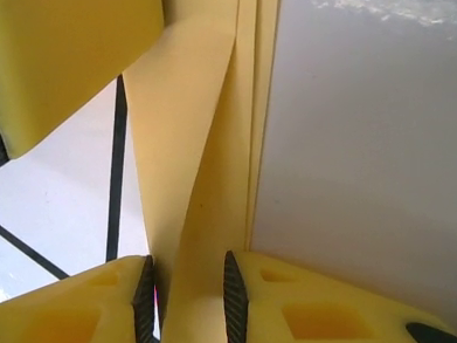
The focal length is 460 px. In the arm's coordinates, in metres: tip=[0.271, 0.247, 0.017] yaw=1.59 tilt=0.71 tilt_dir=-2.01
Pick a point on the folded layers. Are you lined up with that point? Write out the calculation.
Folded layers: pixel (192, 114)
Spot straight below the gripper: (200, 270)
Offset right in the picture ≈ -0.001 m
Offset up in the picture ≈ 0.033 m
Picture right, in the arm's axes = (cos(yaw), sin(yaw)) = (cos(1.59), sin(1.59)) = (-0.019, 1.000)
Picture up, in the arm's axes = (-sin(yaw), cos(yaw)) = (-1.000, -0.019)
Move = offset right × picture right + offset up × picture up = -0.001 × (-0.019, 1.000) + 0.033 × (-1.000, -0.019) = (-0.033, -0.002) m
Target = tip + move = (0.271, 0.247) + (-0.033, -0.002) = (0.238, 0.245) m
Distance to move = √((-0.033)² + (-0.002)²) = 0.033 m
Lined up (within 0.02 m)? 0.033 ≥ 0.02, so no
